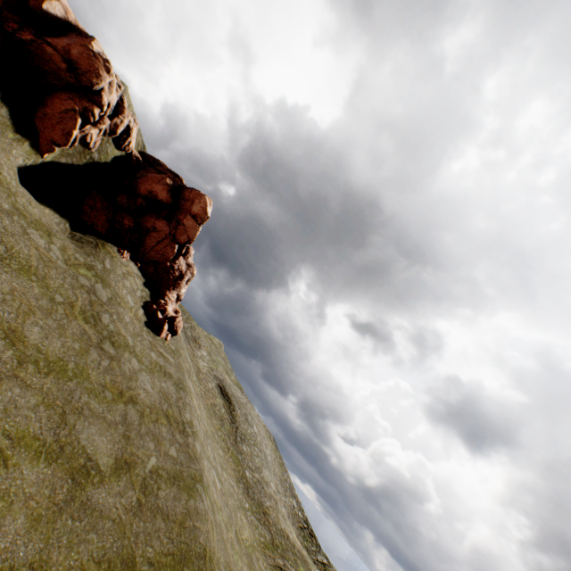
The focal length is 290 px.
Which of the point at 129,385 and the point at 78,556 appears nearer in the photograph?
the point at 78,556

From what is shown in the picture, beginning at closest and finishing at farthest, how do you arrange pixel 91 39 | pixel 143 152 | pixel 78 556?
1. pixel 78 556
2. pixel 91 39
3. pixel 143 152

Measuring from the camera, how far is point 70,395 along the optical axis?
36.2 ft

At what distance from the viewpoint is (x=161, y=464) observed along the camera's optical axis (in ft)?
44.2

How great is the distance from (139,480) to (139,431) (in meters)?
2.14

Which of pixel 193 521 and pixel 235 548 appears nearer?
pixel 193 521

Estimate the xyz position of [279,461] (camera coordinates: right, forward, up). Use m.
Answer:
(-1.09, 53.81, -33.21)

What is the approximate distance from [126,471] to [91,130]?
18.9 metres

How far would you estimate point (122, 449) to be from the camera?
1198 cm

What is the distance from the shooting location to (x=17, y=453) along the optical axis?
837cm

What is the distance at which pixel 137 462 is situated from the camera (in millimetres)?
12320

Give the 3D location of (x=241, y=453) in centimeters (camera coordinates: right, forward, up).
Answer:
(-514, 3325, -1959)

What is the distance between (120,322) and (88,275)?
10.1 ft

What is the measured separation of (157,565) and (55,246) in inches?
570

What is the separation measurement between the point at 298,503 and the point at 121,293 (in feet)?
165

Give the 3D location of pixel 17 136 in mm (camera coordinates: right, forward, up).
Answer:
(-13081, 13930, 7291)

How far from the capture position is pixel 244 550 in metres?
20.4

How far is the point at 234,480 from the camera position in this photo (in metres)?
28.0

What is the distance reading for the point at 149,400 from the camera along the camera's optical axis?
1530 cm

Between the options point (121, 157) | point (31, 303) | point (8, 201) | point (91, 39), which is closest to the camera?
point (31, 303)

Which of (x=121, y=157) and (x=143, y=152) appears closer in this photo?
(x=121, y=157)

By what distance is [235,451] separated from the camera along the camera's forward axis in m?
32.4

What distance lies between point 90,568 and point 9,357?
702cm
